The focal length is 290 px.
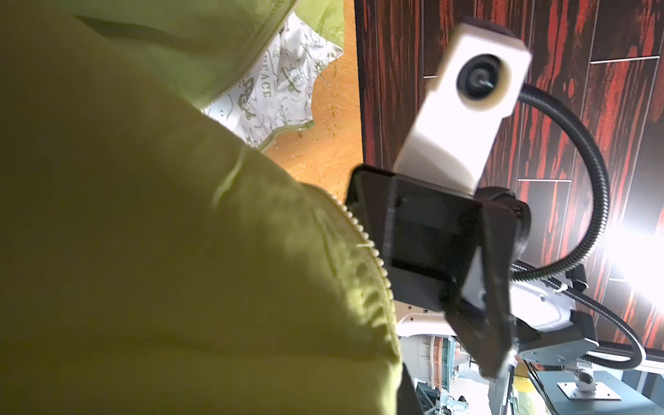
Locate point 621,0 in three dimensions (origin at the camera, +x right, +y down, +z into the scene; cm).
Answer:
(54.1, -36.5, 47.3)

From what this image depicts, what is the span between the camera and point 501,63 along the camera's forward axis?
0.12 meters

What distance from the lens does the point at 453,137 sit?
13.8cm

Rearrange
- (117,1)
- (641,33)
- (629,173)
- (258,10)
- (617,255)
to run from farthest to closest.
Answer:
(617,255)
(629,173)
(641,33)
(258,10)
(117,1)

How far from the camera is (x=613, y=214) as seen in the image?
1.850ft

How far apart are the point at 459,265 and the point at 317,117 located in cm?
42.1

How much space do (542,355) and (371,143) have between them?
571 mm

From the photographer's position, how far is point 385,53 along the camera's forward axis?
689mm

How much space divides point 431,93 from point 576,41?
64.2cm

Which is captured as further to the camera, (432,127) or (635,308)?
(635,308)

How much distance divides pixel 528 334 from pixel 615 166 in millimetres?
465

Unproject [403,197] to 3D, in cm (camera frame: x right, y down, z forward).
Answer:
(3.8, -0.5, 14.8)

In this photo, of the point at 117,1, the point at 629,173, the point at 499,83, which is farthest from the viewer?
the point at 629,173

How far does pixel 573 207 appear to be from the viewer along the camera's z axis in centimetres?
59.7

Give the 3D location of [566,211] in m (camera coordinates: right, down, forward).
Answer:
(0.554, 0.008, 0.606)

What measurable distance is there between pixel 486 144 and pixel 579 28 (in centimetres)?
63.6

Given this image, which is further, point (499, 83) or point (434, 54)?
point (434, 54)

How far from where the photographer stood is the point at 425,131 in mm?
142

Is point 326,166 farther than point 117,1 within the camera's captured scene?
Yes

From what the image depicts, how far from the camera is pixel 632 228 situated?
0.55m

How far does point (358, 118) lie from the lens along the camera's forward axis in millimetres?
694

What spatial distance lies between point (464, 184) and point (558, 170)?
632 mm

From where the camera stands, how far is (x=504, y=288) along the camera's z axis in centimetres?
12.2
